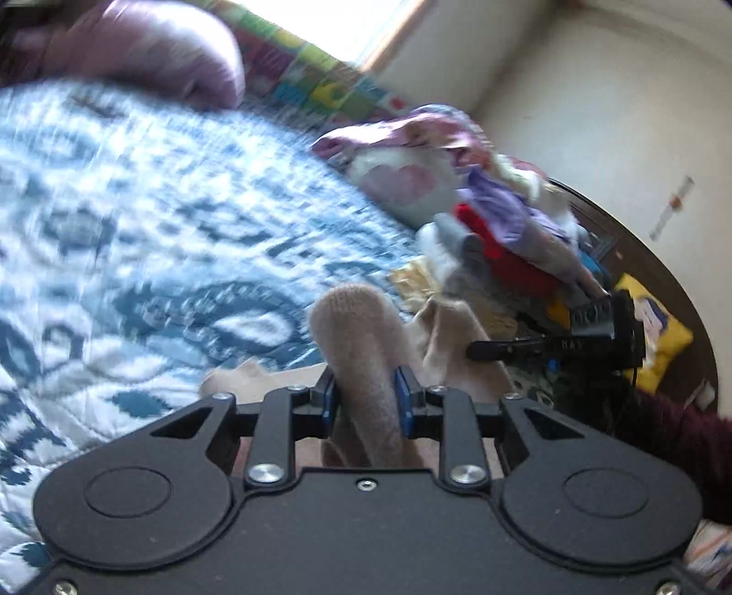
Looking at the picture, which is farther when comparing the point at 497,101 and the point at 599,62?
the point at 497,101

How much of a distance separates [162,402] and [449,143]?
914 mm

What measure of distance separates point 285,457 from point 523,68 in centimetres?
248.2

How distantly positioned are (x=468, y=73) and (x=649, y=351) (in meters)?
1.826

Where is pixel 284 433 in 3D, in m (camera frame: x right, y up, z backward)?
(-0.020, -0.033, -0.076)

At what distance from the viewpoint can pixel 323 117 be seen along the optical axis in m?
1.587

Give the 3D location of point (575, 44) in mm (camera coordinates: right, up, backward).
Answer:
(1324, 1594, -1405)

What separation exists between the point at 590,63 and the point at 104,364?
2.394 metres

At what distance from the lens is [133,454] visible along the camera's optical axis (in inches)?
2.12

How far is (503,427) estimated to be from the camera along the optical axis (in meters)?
0.085

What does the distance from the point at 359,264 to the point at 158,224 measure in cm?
34.0

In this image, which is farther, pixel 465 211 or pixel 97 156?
pixel 465 211

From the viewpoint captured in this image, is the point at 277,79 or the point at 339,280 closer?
the point at 339,280

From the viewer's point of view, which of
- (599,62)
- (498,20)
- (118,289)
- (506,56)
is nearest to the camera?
(118,289)

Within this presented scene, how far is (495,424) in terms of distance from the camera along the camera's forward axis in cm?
9.1

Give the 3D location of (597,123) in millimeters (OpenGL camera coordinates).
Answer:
(1236, 925, -1348)

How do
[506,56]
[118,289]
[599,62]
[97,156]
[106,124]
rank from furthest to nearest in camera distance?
[506,56] → [599,62] → [106,124] → [97,156] → [118,289]

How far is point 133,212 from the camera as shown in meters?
0.327

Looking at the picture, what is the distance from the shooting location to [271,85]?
1.370 metres

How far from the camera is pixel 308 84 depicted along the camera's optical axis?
56.47 inches

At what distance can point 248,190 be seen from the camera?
0.569 meters

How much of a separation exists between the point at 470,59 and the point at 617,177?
1124 mm

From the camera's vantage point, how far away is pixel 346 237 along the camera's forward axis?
0.660 metres
